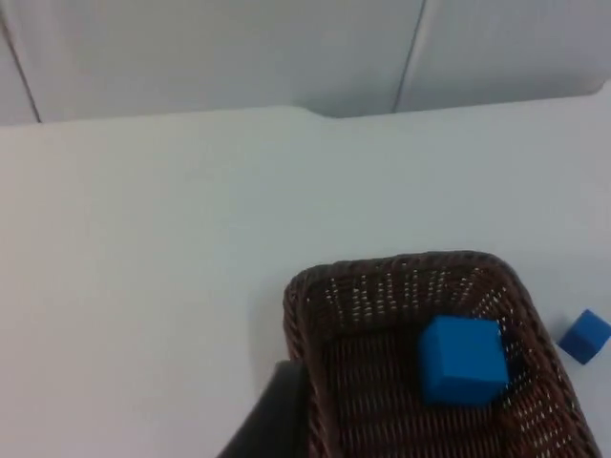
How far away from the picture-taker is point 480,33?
0.66 metres

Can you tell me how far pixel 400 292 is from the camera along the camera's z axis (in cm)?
50.4

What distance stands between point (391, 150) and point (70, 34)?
347 mm

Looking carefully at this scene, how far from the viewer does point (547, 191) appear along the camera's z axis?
2.116 ft

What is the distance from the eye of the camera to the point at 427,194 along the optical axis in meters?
0.62

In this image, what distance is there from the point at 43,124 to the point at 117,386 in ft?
1.04

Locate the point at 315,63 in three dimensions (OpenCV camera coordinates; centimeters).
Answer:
(0.7, -19.4, 64.5)

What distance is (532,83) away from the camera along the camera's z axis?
0.75 meters

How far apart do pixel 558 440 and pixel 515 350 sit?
7.3 centimetres

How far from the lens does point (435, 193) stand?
627 mm

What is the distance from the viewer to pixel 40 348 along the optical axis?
0.48 metres

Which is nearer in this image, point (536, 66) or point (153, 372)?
point (153, 372)

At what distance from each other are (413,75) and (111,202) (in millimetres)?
373

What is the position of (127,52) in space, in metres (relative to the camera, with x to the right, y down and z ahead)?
(-0.181, -0.187, 0.587)

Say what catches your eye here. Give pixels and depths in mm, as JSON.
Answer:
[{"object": "basket", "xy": [305, 306], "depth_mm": 460}]

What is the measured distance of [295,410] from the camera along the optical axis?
0.405 feet

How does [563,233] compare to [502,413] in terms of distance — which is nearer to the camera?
[502,413]

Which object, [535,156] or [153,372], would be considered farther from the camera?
[535,156]
